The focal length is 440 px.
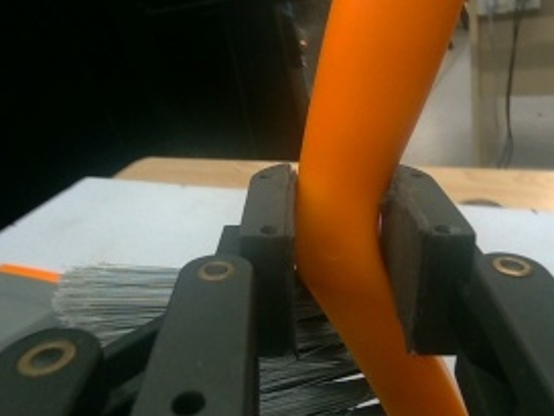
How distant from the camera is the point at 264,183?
9.5 centimetres

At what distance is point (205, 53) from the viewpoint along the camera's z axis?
1.464m

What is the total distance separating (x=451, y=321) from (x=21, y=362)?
6.7 centimetres

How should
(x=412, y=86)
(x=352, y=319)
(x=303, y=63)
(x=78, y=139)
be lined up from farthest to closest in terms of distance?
(x=303, y=63) → (x=78, y=139) → (x=352, y=319) → (x=412, y=86)

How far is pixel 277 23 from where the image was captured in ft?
4.908

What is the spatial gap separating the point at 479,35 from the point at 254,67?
0.733 meters

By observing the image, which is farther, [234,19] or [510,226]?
[234,19]

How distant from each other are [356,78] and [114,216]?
51.2cm

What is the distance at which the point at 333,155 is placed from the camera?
0.083 meters

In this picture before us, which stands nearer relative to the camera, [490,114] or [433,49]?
[433,49]

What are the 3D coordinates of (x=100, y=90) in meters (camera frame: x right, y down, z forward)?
(-0.555, -0.372, 1.428)

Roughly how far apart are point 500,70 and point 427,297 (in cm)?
152.8

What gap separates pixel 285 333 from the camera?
3.12 inches

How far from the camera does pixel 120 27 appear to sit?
1.422 meters

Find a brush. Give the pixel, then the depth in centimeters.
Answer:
(354, 167), 8.3 centimeters

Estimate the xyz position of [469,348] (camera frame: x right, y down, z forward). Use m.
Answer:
(0.033, 0.024, 0.073)

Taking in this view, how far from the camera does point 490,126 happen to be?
1.476 m

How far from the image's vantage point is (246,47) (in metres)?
1.450
